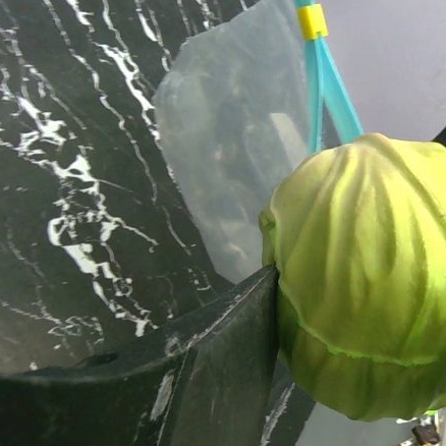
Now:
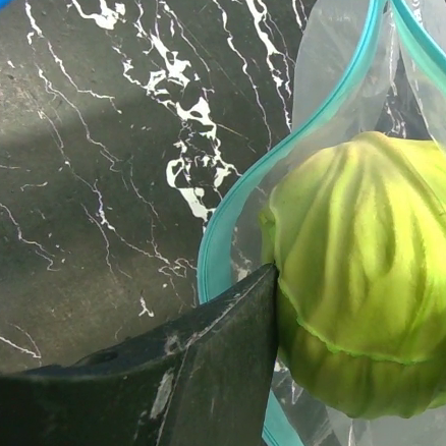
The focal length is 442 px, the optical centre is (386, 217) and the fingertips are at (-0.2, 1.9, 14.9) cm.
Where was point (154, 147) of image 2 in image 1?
[32, 207]
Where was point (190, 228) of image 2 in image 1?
[81, 285]
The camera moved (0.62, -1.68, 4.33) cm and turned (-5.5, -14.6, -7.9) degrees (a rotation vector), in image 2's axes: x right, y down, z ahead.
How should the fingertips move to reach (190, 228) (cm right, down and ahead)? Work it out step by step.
Match in image 1: (81, 285)
Lens distortion: small, but there's too little parallax to triangulate reliably
Depth by eye: about 33.0 cm
Right of the camera = (x - centre x) * depth / focal length = (190 - 386) * 33.0 / 442 = -14.6 cm
Down from the camera = (y - centre y) * depth / focal length = (228 - 217) * 33.0 / 442 = 0.8 cm
Offset = (right, down, depth) - fingertips = (-14.6, 0.8, 33.0) - (-0.2, 1.9, 14.9) = (-14.4, -1.1, 18.1) cm
Would the fingertips close on that exact spot? no
